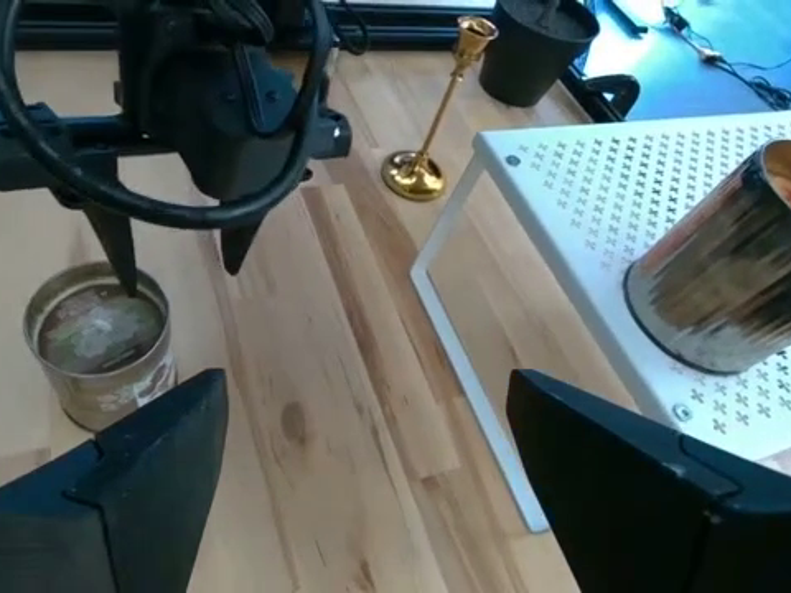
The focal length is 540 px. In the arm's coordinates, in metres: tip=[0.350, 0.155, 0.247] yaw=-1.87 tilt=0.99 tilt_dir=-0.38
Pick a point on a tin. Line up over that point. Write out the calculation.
Tin: pixel (104, 350)
Where the gripper would land: (289, 577)
Error right in the picture ~ -0.117 m
Error up in the picture ~ 0.103 m
Picture right, in the arm's axes = (cos(yaw), sin(yaw)) = (cos(-1.87), sin(-1.87)) = (-0.295, -0.956)
Picture up, in the arm's axes = (-sin(yaw), cos(yaw)) = (0.956, -0.295)
Move = error right * picture right + error up * picture up = -0.117 * (-0.295, -0.956) + 0.103 * (0.956, -0.295) = (0.133, 0.081) m
New position = tip + move = (0.350, 0.155) + (0.133, 0.081) = (0.483, 0.236) m
Distance to move = sqrt(0.133**2 + 0.081**2) = 0.156 m
Lined up before the move (within 0.02 m)? 0.156 >= 0.02, so no
